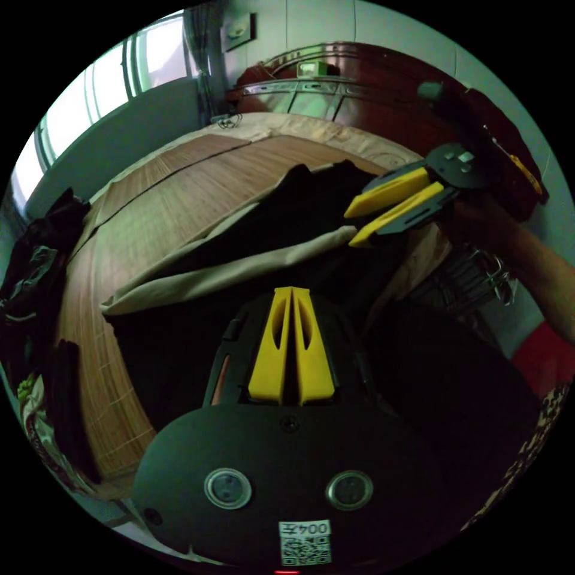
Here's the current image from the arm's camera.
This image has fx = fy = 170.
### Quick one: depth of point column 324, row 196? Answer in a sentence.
Point column 324, row 196 appears at a camera distance of 36.2 cm.

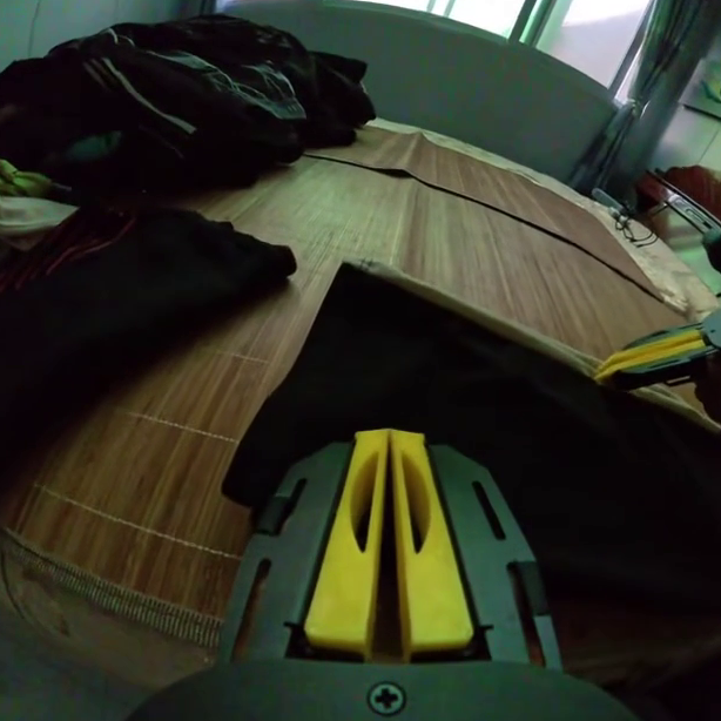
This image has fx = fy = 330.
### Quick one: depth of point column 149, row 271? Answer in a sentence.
Point column 149, row 271 appears at a camera distance of 33.4 cm.

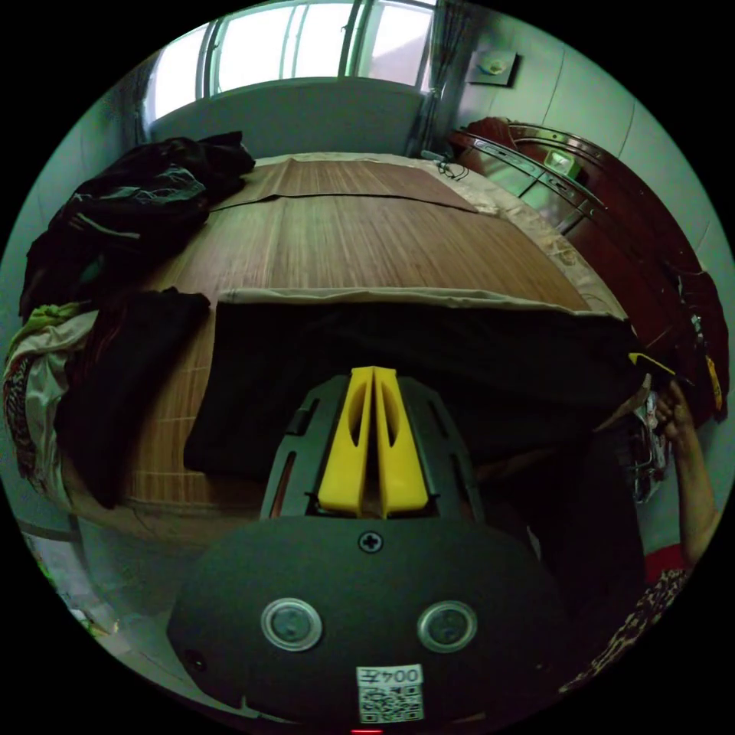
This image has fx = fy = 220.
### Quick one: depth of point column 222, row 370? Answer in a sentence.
Point column 222, row 370 appears at a camera distance of 28.7 cm.

